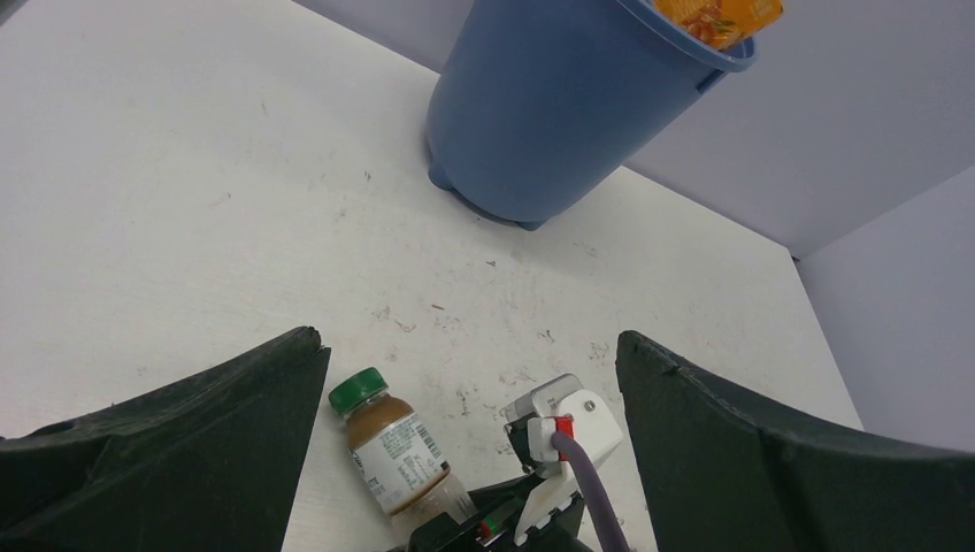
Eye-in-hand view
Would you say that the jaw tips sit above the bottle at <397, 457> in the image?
Yes.
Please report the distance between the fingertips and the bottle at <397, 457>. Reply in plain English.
From the end effector fingertips to the bottle at <397, 457> it is 210 millimetres.
